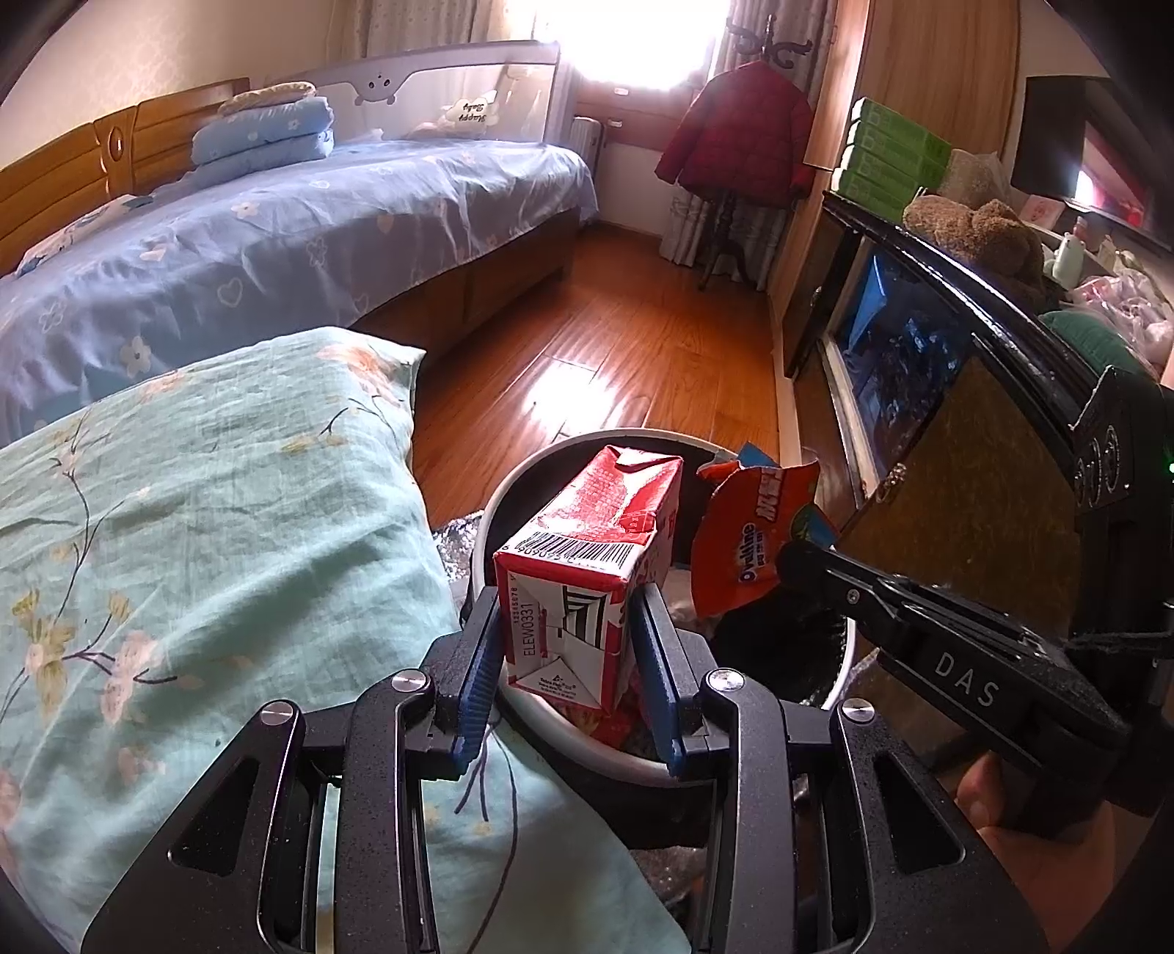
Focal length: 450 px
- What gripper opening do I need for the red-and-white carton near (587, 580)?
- about 3.2 centimetres
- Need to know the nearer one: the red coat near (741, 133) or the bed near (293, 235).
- the bed
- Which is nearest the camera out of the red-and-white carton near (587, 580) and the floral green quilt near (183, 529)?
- the red-and-white carton
